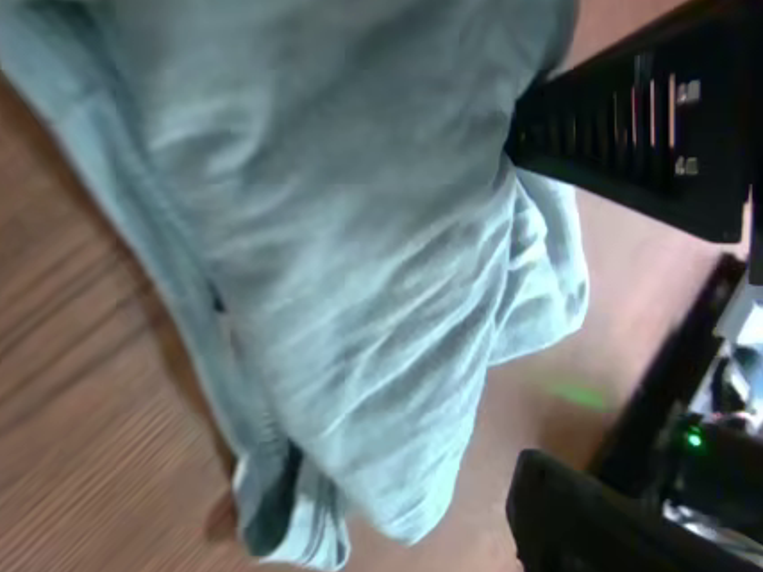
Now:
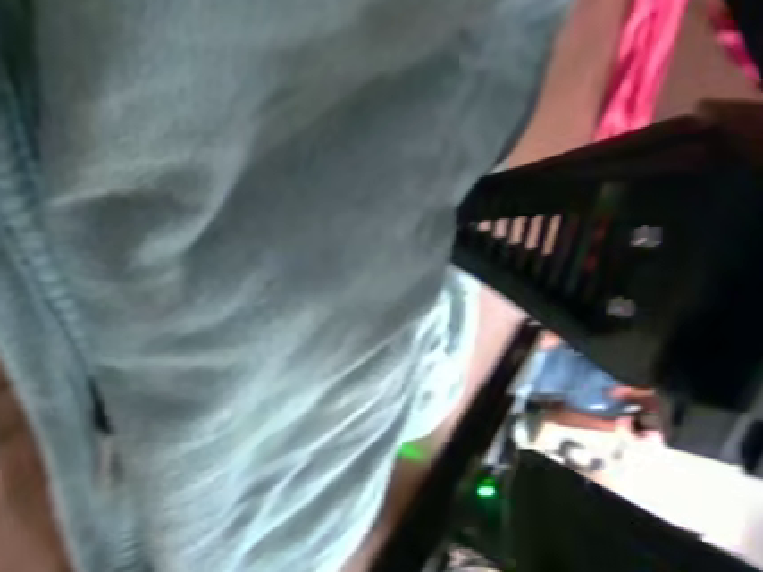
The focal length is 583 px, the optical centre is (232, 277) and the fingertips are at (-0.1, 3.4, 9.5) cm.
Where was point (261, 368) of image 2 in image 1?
[313, 242]
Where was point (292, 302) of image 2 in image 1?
[330, 190]
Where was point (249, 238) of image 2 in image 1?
[290, 152]
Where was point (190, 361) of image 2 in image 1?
[257, 240]
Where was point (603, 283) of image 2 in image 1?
[666, 151]
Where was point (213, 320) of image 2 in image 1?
[268, 208]
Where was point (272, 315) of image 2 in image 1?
[314, 200]
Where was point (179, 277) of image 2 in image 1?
[240, 183]
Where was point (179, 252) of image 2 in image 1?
[238, 167]
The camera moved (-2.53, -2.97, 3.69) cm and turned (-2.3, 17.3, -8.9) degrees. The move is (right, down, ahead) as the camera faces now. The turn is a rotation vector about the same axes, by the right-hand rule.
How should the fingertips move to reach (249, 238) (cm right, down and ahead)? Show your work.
Same point in image 1: (290, 152)
Lens distortion: small
With the camera's turn undone = (290, 152) rotated by (2.3, -17.3, 8.9) degrees = (134, 123)
Disparity in x = 134 - 249 = -115 px
Pixels from centre = 134 - 232 = -98 px
Depth = (focal length · move right - pixels from centre · move ahead) / disparity = (583 · (-2.53) - (-98) · 3.69) / (-115) = (-1474.99 - (-361.62)) / (-115) = -1113.37 / (-115) = 9.7 cm
Right of the camera = (x - centre x) · depth / focal length = (249 - 232) · 9.7 / 583 = 0.3 cm
Down from the camera = (y - centre y) · depth / focal length = (238 - 277) · 9.7 / 583 = -0.6 cm
From the fingertips = (right, down, depth) - fingertips = (0.3, -0.6, 9.7) - (-0.1, 3.4, 9.5) = (0.4, -4.0, 0.2) cm
Would the fingertips close on that exact spot? no
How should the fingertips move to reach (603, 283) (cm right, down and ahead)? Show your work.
Same point in image 1: (666, 151)
Lens distortion: small
With the camera's turn undone = (666, 151) rotated by (2.3, -17.3, 8.9) degrees = (452, 194)
Disparity in x = 452 - 603 = -151 px
Pixels from centre = 452 - 232 = 220 px
Depth = (focal length · move right - pixels from centre · move ahead) / disparity = (583 · (-2.53) - 220 · 3.69) / (-151) = (-1474.99 - 811.8) / (-151) = -2286.79 / (-151) = 15.1 cm
Right of the camera = (x - centre x) · depth / focal length = (603 - 232) · 15.1 / 583 = 9.6 cm
Down from the camera = (y - centre y) · depth / focal length = (283 - 277) · 15.1 / 583 = 0.2 cm
From the fingertips = (right, down, depth) - fingertips = (9.6, 0.2, 15.1) - (-0.1, 3.4, 9.5) = (9.7, -3.2, 5.6) cm
Would the fingertips close on that exact spot? no
